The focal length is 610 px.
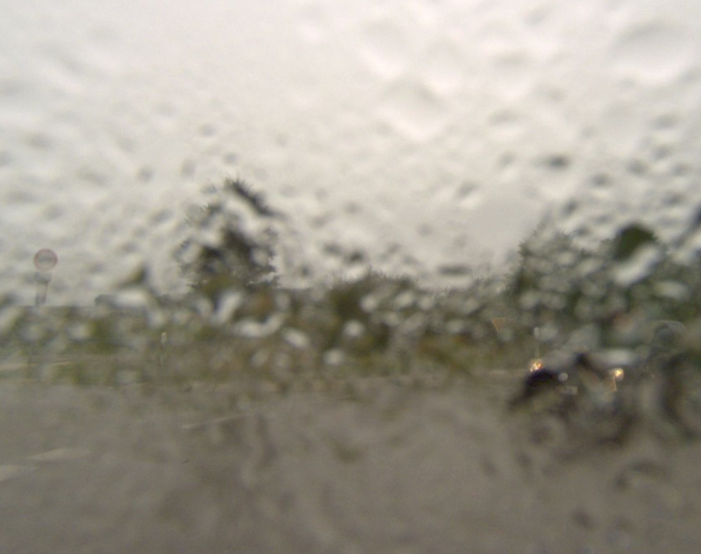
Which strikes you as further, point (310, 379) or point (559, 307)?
point (559, 307)

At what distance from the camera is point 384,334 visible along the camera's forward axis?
2046 cm

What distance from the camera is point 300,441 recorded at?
795 centimetres

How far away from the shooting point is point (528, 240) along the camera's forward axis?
26.1m

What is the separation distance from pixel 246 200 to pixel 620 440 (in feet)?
50.1

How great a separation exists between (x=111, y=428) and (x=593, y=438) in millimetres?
6776

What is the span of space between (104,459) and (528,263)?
68.7 ft

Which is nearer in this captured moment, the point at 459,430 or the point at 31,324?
the point at 459,430

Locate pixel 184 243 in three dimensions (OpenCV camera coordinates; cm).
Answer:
(-550, -111, 2077)

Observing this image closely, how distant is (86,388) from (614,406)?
1137 centimetres

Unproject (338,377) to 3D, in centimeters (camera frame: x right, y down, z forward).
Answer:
(-23, 233, 1396)

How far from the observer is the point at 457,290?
29.6 meters

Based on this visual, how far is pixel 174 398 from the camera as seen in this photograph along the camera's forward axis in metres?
12.7

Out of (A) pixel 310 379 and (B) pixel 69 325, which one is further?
(B) pixel 69 325

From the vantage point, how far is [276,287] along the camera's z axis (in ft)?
69.8

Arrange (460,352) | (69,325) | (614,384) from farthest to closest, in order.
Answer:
(69,325), (460,352), (614,384)

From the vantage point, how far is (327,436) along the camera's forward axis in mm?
8204

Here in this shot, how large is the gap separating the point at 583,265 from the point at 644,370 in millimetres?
15409

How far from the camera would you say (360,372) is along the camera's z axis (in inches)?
589

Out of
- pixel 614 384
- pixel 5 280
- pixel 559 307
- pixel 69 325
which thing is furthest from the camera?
pixel 69 325

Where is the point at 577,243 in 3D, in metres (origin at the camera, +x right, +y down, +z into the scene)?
(9.37, -1.35, 24.79)

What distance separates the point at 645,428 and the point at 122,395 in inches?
400

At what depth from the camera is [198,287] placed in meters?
20.2
